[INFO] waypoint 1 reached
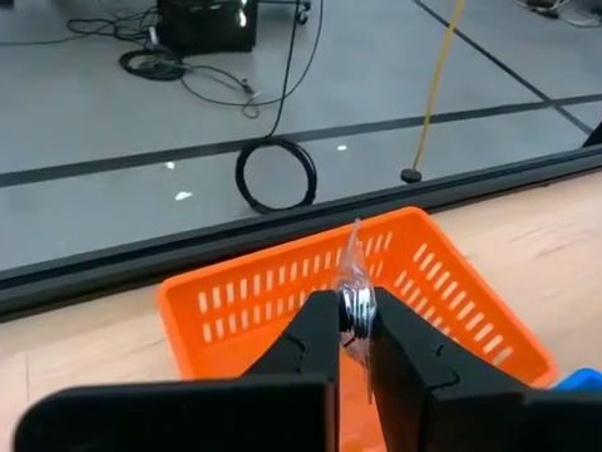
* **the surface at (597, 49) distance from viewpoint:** 9.9 ft
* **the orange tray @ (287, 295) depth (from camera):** 0.8 ft
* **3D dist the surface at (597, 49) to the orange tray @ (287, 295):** 12.7 ft
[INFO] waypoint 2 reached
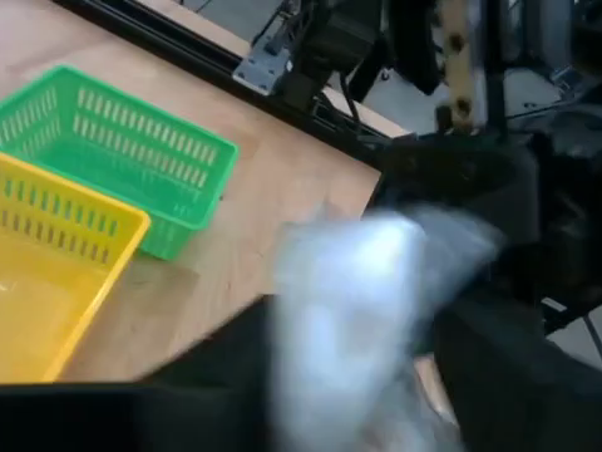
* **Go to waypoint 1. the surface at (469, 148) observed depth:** 6.2 ft
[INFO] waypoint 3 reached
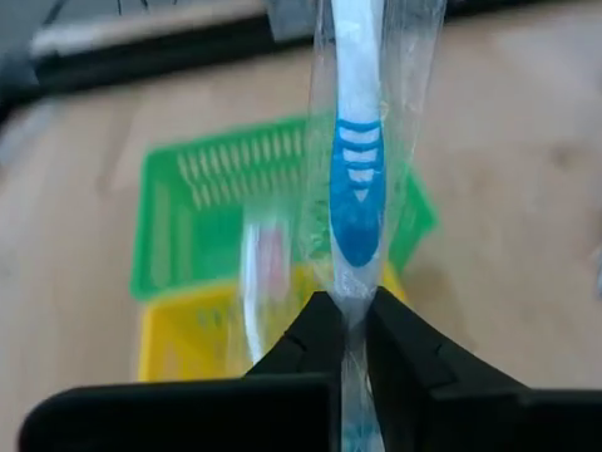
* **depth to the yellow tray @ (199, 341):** 0.7 ft
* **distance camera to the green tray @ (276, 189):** 1.0 ft
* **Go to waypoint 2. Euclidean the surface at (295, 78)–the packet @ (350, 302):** 1.5 ft
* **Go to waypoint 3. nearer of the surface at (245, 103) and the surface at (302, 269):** The surface at (302, 269)
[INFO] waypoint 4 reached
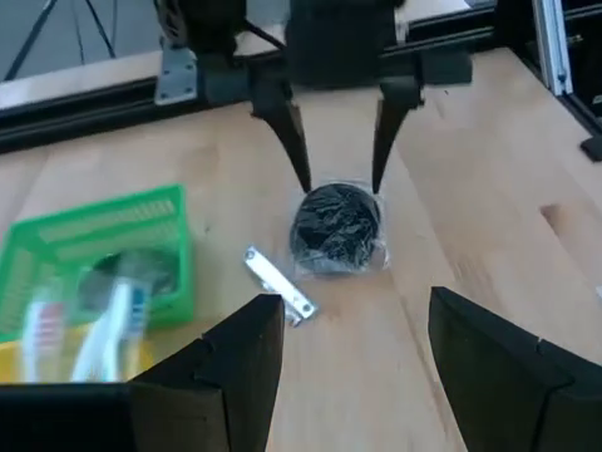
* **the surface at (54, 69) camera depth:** 7.8 ft
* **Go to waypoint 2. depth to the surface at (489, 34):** 0.4 ft
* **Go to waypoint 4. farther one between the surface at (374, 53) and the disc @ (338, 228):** The disc @ (338, 228)
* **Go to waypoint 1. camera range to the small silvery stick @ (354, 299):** 0.3 ft
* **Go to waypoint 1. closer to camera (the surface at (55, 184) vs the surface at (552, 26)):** The surface at (55, 184)
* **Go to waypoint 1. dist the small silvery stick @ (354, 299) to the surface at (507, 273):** 0.8 ft
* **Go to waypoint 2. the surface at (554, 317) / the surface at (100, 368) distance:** 2.3 ft
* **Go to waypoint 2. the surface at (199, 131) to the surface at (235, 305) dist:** 0.5 ft
